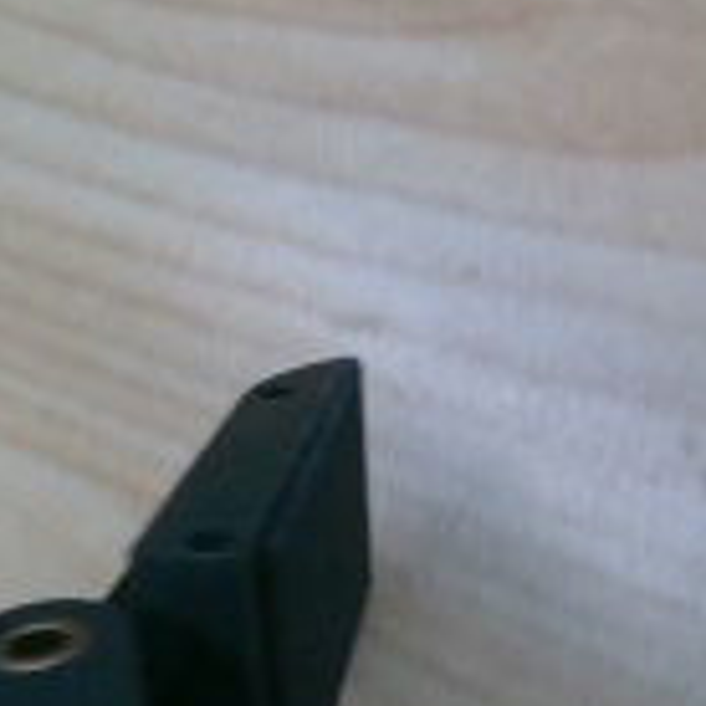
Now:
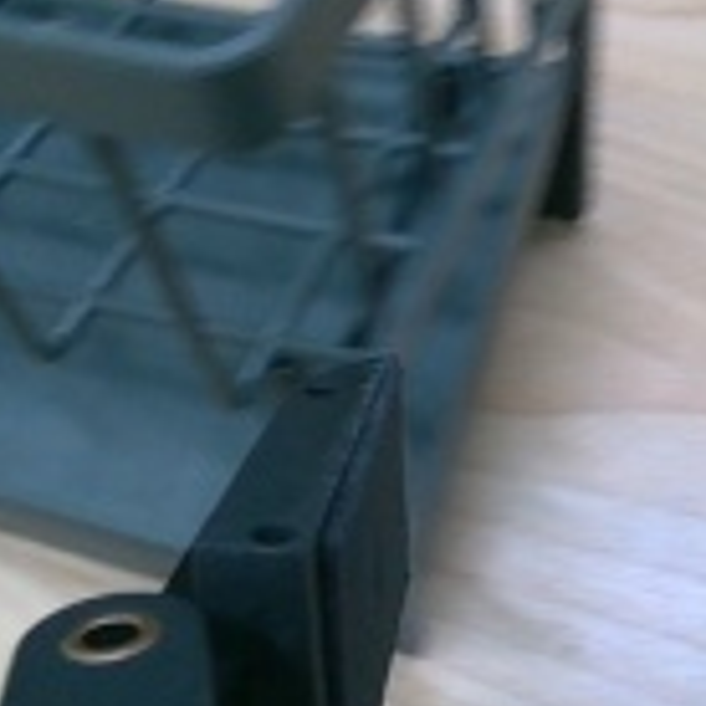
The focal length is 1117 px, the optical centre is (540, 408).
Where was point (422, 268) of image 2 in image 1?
moved
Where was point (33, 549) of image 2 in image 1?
out of view
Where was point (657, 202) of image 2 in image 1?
out of view
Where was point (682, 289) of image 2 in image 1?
out of view
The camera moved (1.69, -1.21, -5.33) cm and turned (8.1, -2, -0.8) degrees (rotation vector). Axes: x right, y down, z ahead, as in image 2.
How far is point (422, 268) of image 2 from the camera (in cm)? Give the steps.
In image 1: it moved, so can't triangulate
Estimated depth ≈ 15.4 cm
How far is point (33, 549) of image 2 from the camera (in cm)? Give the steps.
In image 1: out of view, so can't triangulate
Estimated depth ≈ 17.8 cm
